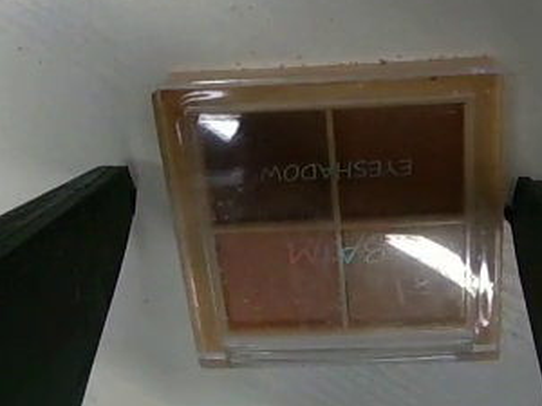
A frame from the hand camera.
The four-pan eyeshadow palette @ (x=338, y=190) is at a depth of 15 cm.
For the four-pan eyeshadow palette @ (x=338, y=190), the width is 7 cm.
